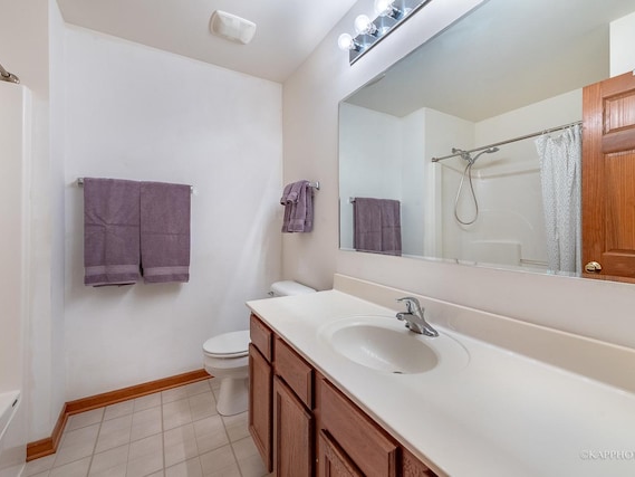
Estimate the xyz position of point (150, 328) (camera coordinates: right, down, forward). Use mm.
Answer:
(-1170, 630, 1877)

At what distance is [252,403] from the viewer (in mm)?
1308

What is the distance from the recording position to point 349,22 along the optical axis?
156 centimetres

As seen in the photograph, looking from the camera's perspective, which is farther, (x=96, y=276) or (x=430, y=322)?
(x=96, y=276)

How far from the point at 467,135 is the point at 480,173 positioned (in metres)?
0.16

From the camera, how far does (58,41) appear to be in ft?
4.99

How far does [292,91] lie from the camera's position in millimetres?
2181

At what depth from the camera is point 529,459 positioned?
438mm

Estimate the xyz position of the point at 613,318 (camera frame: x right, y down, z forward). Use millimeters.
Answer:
(730, 198, 679)

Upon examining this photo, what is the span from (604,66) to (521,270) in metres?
0.58

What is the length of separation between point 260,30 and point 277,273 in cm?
175

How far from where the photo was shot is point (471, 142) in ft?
3.43

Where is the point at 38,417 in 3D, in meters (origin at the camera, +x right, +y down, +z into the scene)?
(-1.44, 0.92, 1.38)

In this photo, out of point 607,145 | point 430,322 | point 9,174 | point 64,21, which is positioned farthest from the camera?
point 64,21

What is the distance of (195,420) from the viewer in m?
1.62

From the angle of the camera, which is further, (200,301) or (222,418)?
(200,301)

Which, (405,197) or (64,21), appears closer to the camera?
(405,197)

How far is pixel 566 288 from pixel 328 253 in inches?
46.6

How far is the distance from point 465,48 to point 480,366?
114cm

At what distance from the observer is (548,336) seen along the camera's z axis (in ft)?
2.48

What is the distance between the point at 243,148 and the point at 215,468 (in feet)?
6.68

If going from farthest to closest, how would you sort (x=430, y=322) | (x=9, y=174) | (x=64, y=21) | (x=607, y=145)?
(x=64, y=21) > (x=9, y=174) > (x=430, y=322) > (x=607, y=145)

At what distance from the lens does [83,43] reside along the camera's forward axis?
1.66m
